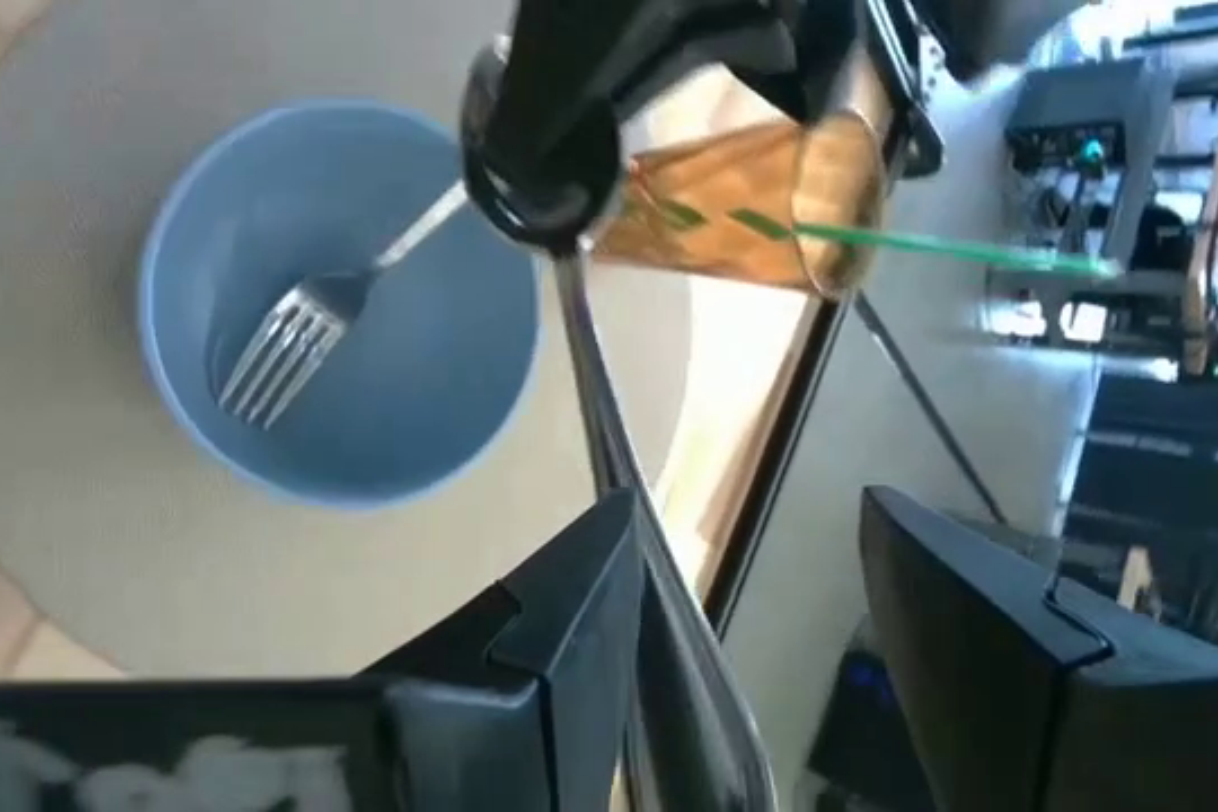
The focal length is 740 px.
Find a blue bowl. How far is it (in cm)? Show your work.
Pixel: (307, 188)
Edge pixels: (221, 138), (445, 479)
Apparent span = √((445 − 221)² + (479 − 138)²) = 408 px
Actual span ≈ 14.5 cm
Depth = focal length × actual span / apparent span = 740 × 14.5 / 408 = 26.3 cm
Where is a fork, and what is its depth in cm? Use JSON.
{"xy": [307, 319], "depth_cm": 30.1}
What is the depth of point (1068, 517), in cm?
411.7
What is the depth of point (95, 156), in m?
0.259
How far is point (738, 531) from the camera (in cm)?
60.1
